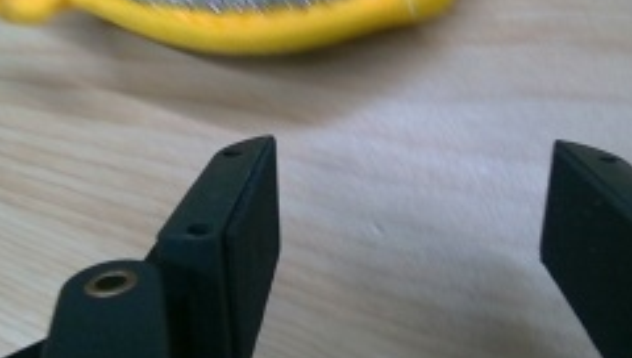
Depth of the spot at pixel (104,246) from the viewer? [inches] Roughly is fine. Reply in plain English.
The spot at pixel (104,246) sits about 5 inches away.
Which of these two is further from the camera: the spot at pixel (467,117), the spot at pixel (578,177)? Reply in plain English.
The spot at pixel (467,117) is further away.
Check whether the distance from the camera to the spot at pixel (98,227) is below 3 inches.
no
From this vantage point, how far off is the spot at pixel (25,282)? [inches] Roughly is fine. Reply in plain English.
Roughly 5 inches from the viewpoint.
